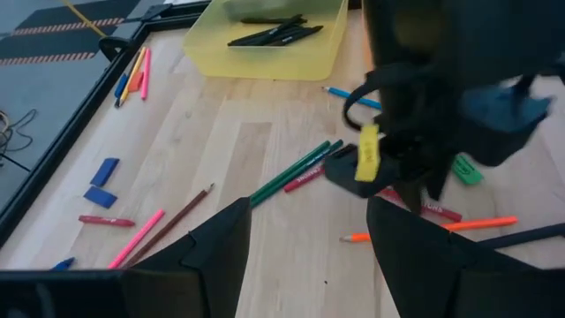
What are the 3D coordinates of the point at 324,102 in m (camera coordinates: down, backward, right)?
(-0.089, -0.423, 0.059)

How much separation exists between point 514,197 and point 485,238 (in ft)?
0.192

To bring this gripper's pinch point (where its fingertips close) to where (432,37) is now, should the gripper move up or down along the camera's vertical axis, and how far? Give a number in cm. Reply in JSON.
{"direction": "up", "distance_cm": 8.1}

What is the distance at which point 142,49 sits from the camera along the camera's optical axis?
1.991 ft

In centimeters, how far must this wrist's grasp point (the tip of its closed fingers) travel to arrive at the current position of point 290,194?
23.8

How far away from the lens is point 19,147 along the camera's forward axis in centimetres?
194.7

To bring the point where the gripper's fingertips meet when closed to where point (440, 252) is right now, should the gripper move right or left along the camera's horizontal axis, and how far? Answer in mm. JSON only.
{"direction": "right", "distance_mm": 25}

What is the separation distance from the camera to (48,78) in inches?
94.97

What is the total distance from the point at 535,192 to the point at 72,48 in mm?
3431

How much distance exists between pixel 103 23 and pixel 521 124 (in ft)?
11.888

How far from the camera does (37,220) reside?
0.403 metres

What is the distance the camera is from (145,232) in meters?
0.354

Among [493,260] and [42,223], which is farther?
[42,223]

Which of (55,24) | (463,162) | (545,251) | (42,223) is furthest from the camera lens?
(55,24)

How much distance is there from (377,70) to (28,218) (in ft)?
1.652

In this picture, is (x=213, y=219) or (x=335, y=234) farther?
(x=335, y=234)

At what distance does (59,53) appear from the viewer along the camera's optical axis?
8.660 ft

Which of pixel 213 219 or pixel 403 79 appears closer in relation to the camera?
pixel 213 219

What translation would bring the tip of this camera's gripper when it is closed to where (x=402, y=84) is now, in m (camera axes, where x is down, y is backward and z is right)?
(-0.075, -0.094, 0.074)

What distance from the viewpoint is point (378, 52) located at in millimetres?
209

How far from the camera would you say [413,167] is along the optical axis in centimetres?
23.1

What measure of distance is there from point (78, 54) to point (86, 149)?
276.3 cm

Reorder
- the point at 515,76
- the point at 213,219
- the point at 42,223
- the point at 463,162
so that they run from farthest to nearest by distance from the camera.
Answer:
the point at 42,223
the point at 463,162
the point at 515,76
the point at 213,219

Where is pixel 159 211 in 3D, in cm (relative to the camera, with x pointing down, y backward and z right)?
(6.3, -36.5, -16.1)

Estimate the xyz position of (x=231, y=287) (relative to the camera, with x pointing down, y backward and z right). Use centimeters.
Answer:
(3.5, -8.1, -1.5)

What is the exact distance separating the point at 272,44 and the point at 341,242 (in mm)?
377

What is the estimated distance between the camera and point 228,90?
48.4 centimetres
